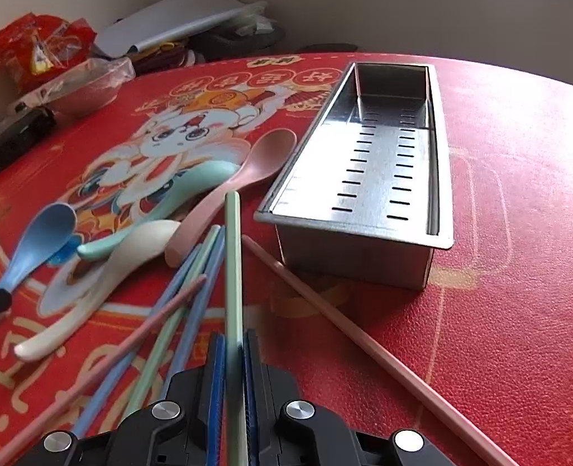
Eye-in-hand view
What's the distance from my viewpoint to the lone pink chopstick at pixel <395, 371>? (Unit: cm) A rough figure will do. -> Close to 14 centimeters.
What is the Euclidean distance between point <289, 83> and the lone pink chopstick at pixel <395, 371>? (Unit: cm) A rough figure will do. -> I'd say 41 centimeters.
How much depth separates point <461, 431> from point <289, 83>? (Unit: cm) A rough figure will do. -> by 34 centimeters
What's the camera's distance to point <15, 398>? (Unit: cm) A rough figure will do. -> Somewhere near 15 centimeters.
